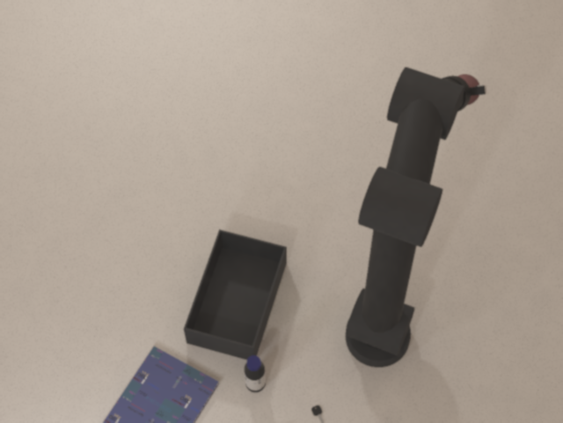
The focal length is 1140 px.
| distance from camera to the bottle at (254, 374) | 2.38 metres. |
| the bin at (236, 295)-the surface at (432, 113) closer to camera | The surface at (432, 113). |
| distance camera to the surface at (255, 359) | 2.37 metres. |
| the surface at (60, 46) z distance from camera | 2.92 metres. |
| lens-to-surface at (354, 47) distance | 2.91 metres. |
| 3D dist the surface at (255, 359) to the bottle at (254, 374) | 0.04 metres. |
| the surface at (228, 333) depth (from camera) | 2.53 metres. |
